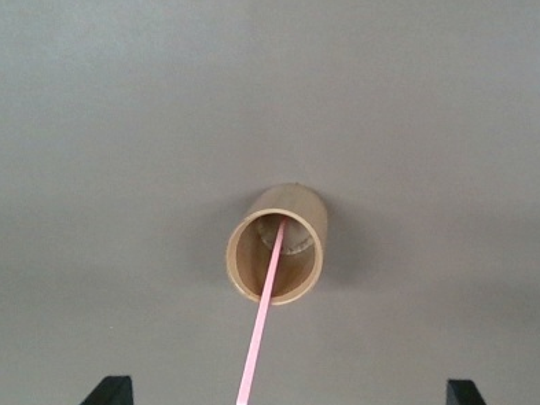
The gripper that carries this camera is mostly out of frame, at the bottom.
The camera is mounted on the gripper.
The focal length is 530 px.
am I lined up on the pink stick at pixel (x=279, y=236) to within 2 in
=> yes
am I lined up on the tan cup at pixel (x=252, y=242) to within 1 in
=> no
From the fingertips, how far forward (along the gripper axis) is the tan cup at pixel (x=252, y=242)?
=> 0.339 m
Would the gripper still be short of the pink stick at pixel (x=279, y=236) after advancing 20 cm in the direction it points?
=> yes
